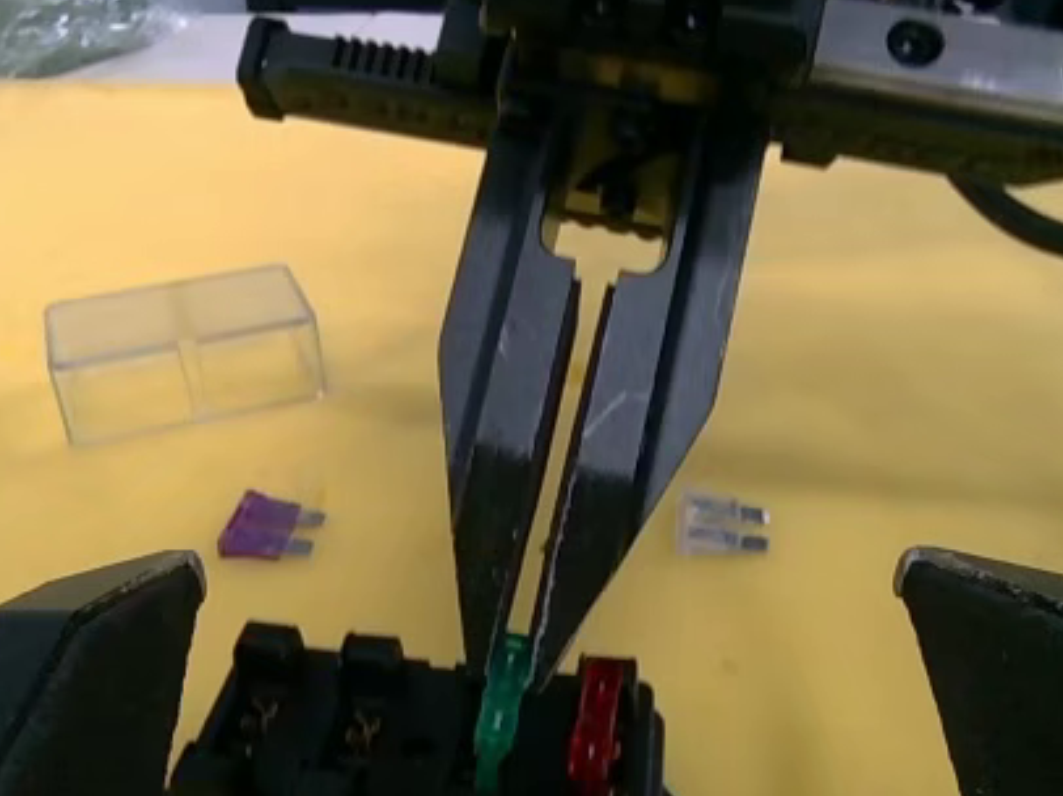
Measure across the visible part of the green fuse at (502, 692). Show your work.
True size: about 1.9 cm
Endpoints: (479, 784), (518, 635)
Apparent size = sqrt((518 - 479)^2 + (784 - 635)^2) = 154 px
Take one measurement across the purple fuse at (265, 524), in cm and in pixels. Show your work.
True size: about 2.0 cm
Endpoints: (226, 524), (320, 524)
Apparent size = 320 - 226 = 94 px
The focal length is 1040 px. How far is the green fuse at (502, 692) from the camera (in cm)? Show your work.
Depth = focal length * true size / apparent size = 1040 * 1.9 / 154 = 12.8 cm
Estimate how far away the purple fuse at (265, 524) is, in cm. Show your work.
Depth = focal length * true size / apparent size = 1040 * 2.0 / 94 = 22.1 cm
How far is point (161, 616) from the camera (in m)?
0.093
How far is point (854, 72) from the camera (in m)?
0.120
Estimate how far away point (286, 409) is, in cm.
25.6
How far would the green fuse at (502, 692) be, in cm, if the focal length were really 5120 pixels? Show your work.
Depth = focal length * true size / apparent size = 5120 * 1.9 / 154 = 63.2 cm
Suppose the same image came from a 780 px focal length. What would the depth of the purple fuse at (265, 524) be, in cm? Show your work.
Depth = focal length * true size / apparent size = 780 * 2.0 / 94 = 16.6 cm
